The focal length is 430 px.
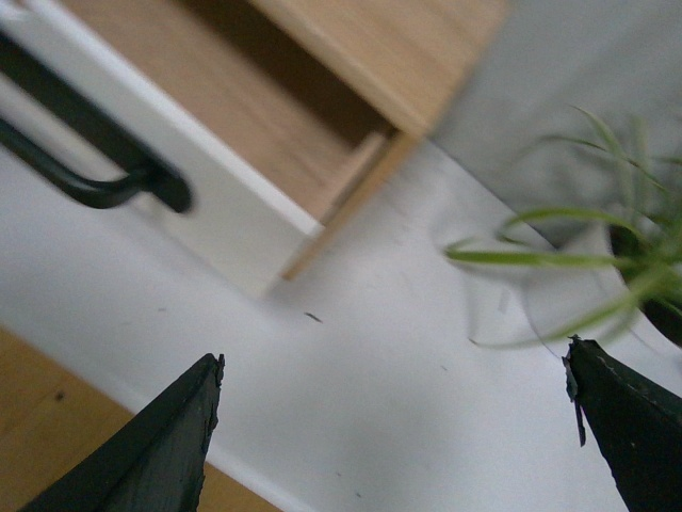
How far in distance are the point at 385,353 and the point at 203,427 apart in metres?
0.334

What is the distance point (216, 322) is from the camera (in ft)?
1.133

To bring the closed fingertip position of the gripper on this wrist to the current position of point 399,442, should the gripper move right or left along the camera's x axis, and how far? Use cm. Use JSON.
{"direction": "right", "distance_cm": 4.3}

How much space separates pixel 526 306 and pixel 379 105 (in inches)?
15.86

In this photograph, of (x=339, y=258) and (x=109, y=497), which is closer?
(x=109, y=497)

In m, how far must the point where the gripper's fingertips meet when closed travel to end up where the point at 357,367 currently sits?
0.299

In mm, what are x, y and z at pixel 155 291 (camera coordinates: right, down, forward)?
(-147, 24, 333)

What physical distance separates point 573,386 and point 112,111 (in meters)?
0.198

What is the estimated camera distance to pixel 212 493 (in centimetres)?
29.1

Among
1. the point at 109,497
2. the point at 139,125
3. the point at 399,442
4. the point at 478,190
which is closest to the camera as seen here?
the point at 109,497

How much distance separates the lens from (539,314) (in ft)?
1.703

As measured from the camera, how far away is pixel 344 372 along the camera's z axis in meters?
0.381

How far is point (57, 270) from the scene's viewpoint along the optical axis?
30.7cm

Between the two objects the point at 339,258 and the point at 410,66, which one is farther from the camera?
the point at 339,258

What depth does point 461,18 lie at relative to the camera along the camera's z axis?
1.087 ft

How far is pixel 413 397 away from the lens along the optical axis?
40.4 cm

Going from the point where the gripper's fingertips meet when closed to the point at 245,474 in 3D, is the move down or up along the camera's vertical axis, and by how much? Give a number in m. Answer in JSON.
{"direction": "down", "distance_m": 0.132}

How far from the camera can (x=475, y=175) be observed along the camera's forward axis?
61.2 centimetres

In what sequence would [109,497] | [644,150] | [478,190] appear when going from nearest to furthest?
[109,497] < [644,150] < [478,190]

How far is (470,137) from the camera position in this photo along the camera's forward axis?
57.2 centimetres

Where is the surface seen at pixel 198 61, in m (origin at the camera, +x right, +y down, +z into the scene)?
(-0.098, -0.137, 0.290)

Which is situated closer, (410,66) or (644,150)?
(410,66)

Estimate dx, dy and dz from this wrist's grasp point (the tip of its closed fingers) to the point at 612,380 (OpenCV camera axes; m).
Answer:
(0.046, 0.001, -0.016)

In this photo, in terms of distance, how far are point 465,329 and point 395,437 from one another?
0.158 metres

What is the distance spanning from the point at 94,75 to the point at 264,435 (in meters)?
0.263

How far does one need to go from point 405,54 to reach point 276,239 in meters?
0.152

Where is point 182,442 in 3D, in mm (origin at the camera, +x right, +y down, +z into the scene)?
(-30, 35, 81)
